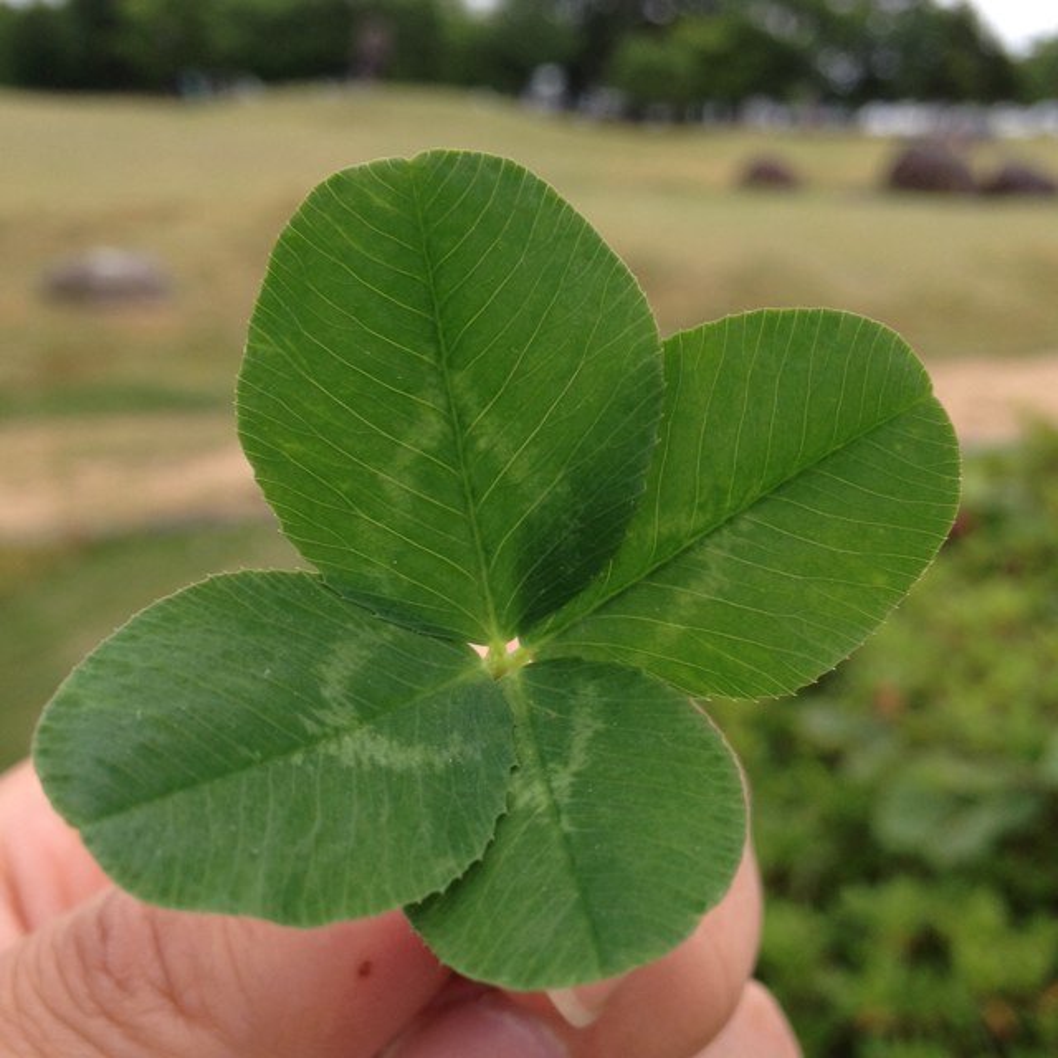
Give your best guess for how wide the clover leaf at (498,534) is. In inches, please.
around 2.5 inches
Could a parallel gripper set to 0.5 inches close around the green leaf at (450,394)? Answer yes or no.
no
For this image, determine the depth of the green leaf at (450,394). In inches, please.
around 5.0 inches
